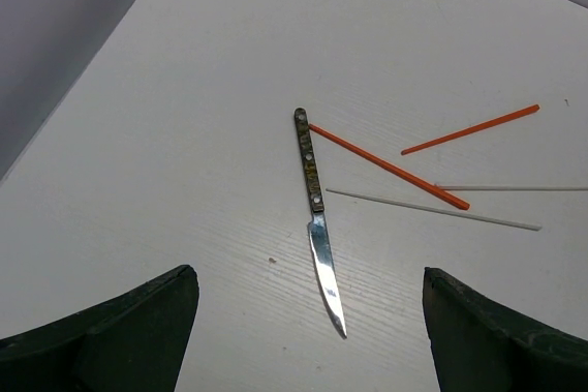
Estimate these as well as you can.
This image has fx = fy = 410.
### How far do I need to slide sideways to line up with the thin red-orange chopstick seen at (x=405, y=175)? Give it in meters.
right 0.09

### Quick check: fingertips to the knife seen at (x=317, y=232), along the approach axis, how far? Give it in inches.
6

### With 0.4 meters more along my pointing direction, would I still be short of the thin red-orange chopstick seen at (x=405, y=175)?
no

